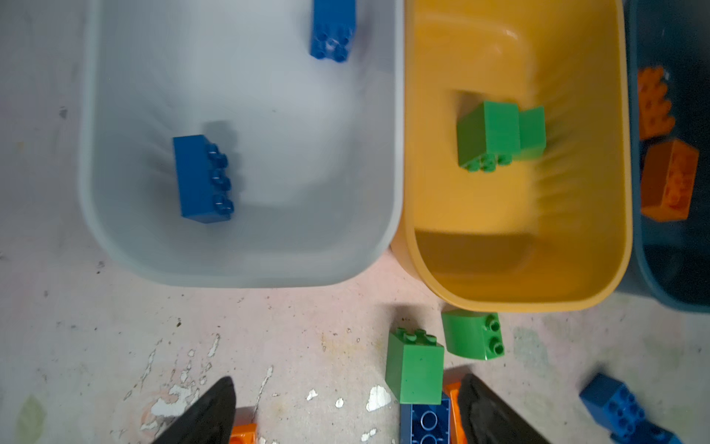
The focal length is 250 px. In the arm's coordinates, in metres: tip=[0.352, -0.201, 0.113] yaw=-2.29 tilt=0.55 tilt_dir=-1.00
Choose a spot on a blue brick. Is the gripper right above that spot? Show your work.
Blue brick: pixel (200, 162)
Spot straight below the gripper: (322, 316)
Offset right in the picture ≈ -0.078 m
Offset up in the picture ≈ 0.099 m
Picture right, in the arm's axes = (cos(yaw), sin(yaw)) = (cos(-2.29), sin(-2.29)) = (-0.659, -0.752)
Picture up, in the arm's axes = (-sin(yaw), cos(yaw)) = (0.752, -0.659)
Move = offset right * picture right + offset up * picture up = -0.078 * (-0.659, -0.752) + 0.099 * (0.752, -0.659) = (0.126, -0.007) m
Goal = tip + move = (0.352, -0.201) + (0.126, -0.007) = (0.478, -0.208) m
Length of the move = sqrt(0.126^2 + (-0.007)^2) = 0.126 m
Lined up (within 0.02 m)? 0.126 >= 0.02, so no
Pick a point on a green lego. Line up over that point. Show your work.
Green lego: pixel (472, 330)
Spot straight below the gripper: (322, 316)
Offset right in the picture ≈ 0.112 m
Offset up in the picture ≈ -0.010 m
Picture right, in the arm's axes = (cos(yaw), sin(yaw)) = (cos(-2.29), sin(-2.29)) = (-0.659, -0.752)
Picture up, in the arm's axes = (-sin(yaw), cos(yaw)) = (0.752, -0.659)
Move = offset right * picture right + offset up * picture up = 0.112 * (-0.659, -0.752) + (-0.010) * (0.752, -0.659) = (-0.081, -0.078) m
Goal = tip + move = (0.352, -0.201) + (-0.081, -0.078) = (0.271, -0.279) m
Length of the move = sqrt((-0.081)^2 + (-0.078)^2) = 0.112 m
Lined up to begin with (within 0.02 m)? 0.112 >= 0.02, so no
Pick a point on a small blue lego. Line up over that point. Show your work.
Small blue lego: pixel (334, 19)
Spot straight below the gripper: (322, 316)
Offset right in the picture ≈ 0.005 m
Offset up in the picture ≈ 0.197 m
Picture right, in the arm's axes = (cos(yaw), sin(yaw)) = (cos(-2.29), sin(-2.29)) = (-0.659, -0.752)
Picture up, in the arm's axes = (-sin(yaw), cos(yaw)) = (0.752, -0.659)
Move = offset right * picture right + offset up * picture up = 0.005 * (-0.659, -0.752) + 0.197 * (0.752, -0.659) = (0.145, -0.134) m
Goal = tip + move = (0.352, -0.201) + (0.145, -0.134) = (0.497, -0.335) m
Length of the move = sqrt(0.145^2 + (-0.134)^2) = 0.197 m
Lined up to begin with (within 0.02 m)? 0.197 >= 0.02, so no
